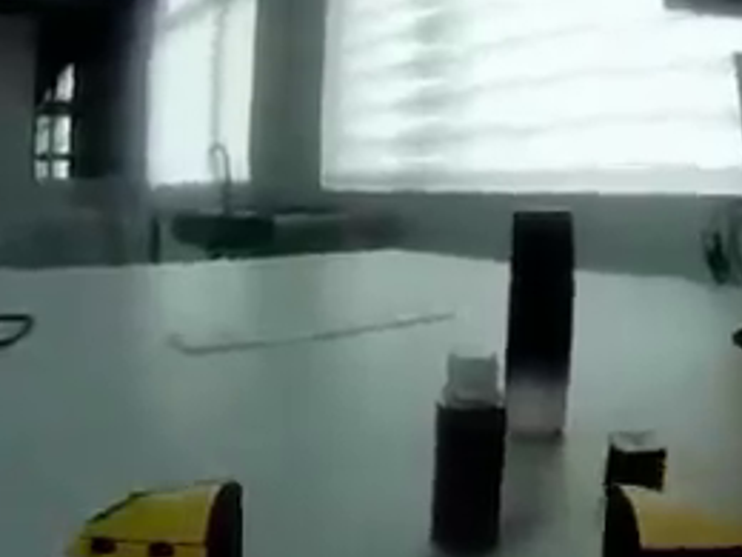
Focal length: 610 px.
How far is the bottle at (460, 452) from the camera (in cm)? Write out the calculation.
True size ≈ 2.5 cm
Endpoints: (434, 451), (503, 455)
Apparent size = √((503 - 434)² + (455 - 451)²) = 69 px
Depth = focal length × true size / apparent size = 610 × 2.5 / 69 = 22.1 cm
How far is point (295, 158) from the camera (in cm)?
264.6
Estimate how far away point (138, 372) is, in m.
0.442
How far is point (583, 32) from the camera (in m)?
1.526
